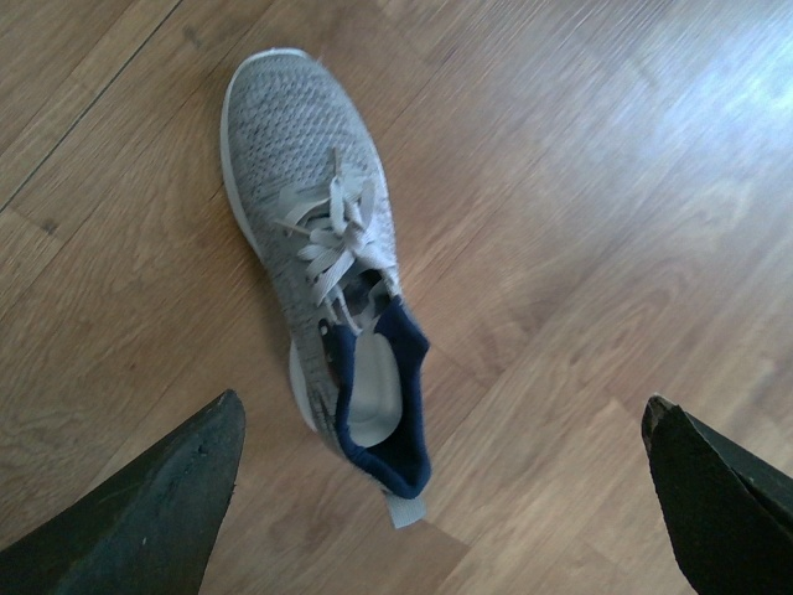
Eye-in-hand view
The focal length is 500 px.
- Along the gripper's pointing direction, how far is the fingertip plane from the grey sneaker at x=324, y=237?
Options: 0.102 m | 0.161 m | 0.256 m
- 0.161 m
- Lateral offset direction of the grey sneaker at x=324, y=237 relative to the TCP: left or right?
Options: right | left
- left
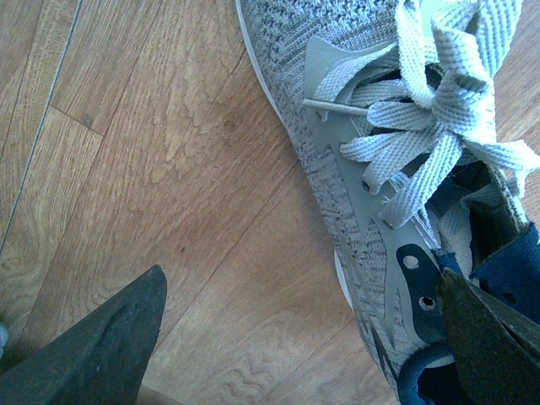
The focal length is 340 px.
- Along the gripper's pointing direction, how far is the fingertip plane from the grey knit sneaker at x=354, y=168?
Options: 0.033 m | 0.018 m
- 0.018 m
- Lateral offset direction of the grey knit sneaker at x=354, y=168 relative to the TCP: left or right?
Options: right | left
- right
